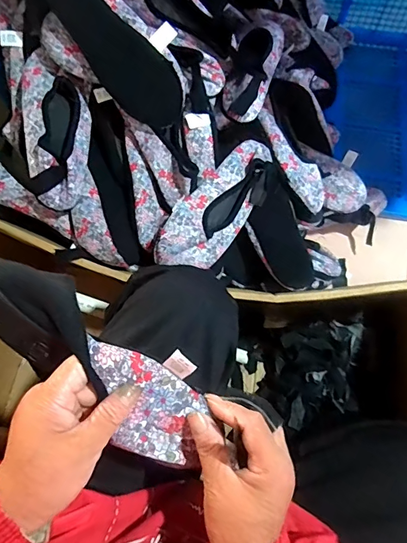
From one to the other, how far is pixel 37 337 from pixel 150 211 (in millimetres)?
334

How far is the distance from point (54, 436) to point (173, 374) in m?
0.096

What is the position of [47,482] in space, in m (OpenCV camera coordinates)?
(-0.104, 0.141, 0.283)

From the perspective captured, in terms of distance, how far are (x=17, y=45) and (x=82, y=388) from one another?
22.48 inches

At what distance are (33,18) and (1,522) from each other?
2.055 ft

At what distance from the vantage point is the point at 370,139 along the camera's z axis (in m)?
1.012

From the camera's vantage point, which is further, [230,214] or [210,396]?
[230,214]

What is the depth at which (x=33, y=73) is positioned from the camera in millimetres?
620

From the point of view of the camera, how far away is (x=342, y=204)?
81.8 cm

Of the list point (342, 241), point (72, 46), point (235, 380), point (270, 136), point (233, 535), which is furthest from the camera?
point (342, 241)

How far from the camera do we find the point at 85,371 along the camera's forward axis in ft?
1.061

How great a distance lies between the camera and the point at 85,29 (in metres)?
0.561

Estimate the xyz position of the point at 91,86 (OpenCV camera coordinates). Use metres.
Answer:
(-0.168, -0.276, 0.634)

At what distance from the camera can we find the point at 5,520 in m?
0.281

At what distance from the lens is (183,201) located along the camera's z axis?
2.029 feet

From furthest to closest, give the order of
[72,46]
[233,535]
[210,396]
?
[72,46] > [210,396] > [233,535]

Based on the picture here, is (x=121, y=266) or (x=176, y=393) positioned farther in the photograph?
(x=121, y=266)

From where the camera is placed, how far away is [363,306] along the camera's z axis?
758 mm

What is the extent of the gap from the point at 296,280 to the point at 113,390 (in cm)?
41.5

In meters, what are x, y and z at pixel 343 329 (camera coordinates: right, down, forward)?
(0.250, 0.104, 0.760)

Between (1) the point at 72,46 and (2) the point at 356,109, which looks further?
(2) the point at 356,109

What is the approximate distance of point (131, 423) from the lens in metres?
0.334

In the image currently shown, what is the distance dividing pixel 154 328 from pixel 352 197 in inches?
21.80
